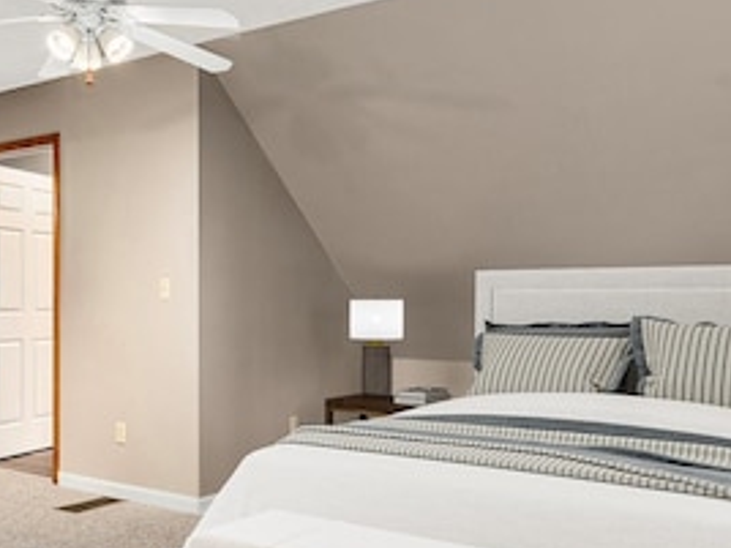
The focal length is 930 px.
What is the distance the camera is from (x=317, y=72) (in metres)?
4.75

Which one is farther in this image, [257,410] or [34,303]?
[34,303]

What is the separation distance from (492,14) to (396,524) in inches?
93.1

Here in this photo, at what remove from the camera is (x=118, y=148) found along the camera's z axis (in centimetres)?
512

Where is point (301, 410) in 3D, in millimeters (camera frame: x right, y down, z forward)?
(-405, 826, 5609)

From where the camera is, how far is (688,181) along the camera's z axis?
15.1ft

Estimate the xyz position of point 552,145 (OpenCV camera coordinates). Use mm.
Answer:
(846, -599, 4714)

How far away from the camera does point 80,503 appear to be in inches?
191

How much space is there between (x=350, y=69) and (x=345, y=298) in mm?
1783

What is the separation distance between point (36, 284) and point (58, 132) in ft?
4.87

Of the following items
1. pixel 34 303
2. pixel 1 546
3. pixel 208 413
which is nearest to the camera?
pixel 1 546

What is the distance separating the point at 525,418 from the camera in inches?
143

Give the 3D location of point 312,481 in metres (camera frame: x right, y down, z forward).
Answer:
(-0.18, 0.66, 2.95)

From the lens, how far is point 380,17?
4.34 meters

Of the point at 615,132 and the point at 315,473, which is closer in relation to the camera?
the point at 315,473

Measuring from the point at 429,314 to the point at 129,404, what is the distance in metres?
1.90

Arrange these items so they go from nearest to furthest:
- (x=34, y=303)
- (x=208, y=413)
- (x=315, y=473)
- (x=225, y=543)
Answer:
(x=225, y=543) → (x=315, y=473) → (x=208, y=413) → (x=34, y=303)

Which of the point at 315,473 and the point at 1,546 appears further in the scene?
the point at 1,546

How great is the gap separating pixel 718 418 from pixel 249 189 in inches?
106

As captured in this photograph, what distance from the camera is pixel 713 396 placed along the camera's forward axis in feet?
13.2

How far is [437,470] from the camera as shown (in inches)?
112

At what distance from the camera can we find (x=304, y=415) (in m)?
5.63

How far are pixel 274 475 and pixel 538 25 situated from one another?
229cm
